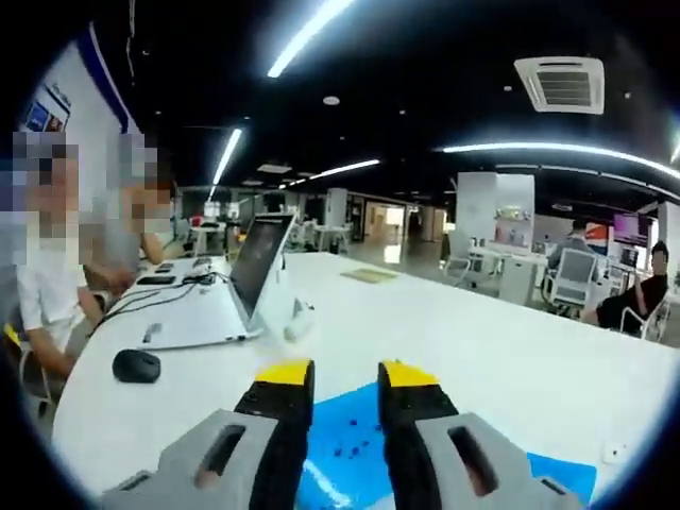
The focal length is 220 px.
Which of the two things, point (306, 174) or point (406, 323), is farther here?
point (306, 174)

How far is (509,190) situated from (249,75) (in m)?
4.137

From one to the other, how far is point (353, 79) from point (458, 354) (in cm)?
271.6

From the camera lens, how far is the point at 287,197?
4.975 meters

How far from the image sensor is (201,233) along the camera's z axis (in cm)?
436.7

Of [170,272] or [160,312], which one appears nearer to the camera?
[160,312]

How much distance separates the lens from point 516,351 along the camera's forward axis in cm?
34.8

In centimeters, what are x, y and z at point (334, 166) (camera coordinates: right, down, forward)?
(-24.7, -199.7, 465.8)

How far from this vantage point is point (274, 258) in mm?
397

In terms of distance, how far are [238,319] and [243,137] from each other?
165.33 inches

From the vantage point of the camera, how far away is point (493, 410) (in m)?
0.209

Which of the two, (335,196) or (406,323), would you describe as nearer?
(406,323)

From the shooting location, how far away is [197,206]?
4.499m

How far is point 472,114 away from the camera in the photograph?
210.4 centimetres

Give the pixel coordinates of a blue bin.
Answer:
(345, 452)

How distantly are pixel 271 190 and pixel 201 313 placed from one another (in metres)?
4.900

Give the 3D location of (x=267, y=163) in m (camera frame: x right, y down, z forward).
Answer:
(-1.768, -2.125, 4.547)

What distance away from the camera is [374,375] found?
1.055ft
